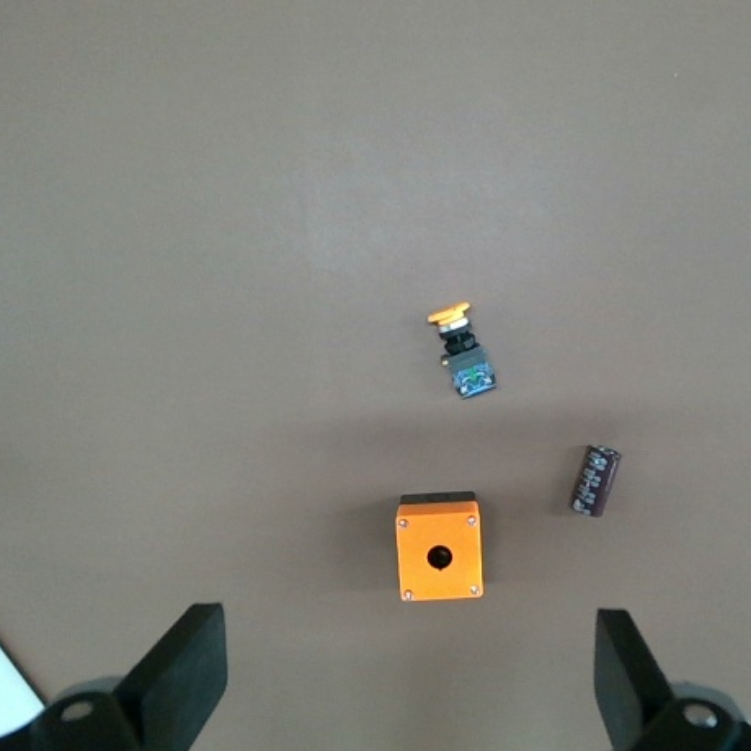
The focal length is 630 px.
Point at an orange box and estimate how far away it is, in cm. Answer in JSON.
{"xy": [438, 523], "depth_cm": 54.0}
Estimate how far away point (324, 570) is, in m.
0.61
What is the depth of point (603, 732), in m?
0.64
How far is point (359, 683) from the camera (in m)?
0.63
